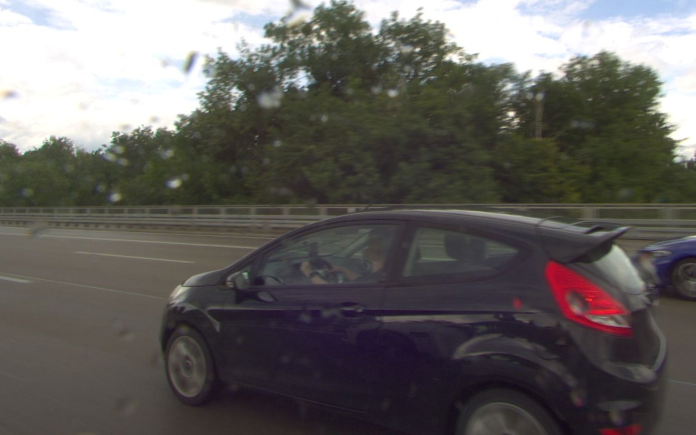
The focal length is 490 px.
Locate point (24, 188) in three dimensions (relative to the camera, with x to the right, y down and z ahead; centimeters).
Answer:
(-3699, -323, 5973)

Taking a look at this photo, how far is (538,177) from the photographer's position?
25043 millimetres

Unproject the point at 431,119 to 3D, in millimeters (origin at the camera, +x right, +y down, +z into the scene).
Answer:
(4763, -5323, 27307)

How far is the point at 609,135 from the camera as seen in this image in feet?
113

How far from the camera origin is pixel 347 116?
2433 cm

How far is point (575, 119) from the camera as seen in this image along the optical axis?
32.9 m

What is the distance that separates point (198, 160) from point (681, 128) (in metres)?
34.8

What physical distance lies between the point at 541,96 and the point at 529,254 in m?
36.2

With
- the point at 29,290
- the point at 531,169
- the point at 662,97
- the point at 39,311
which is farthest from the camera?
the point at 662,97

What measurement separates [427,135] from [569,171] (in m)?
8.69

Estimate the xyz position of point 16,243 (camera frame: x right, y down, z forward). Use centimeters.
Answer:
(-1312, 96, 2077)

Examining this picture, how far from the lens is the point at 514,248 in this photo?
9.06 ft

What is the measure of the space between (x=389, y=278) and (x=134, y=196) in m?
37.0

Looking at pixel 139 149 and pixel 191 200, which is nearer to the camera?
pixel 191 200

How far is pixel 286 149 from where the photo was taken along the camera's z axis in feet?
99.9

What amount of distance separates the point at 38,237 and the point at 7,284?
55.9 feet

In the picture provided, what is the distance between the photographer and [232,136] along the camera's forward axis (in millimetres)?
35329

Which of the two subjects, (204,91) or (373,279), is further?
(204,91)

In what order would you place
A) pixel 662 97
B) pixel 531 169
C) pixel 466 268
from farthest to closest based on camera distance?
pixel 662 97 > pixel 531 169 > pixel 466 268

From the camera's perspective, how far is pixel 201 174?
33.1 metres

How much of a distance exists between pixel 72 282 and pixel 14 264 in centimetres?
463

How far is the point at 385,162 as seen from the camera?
2818cm
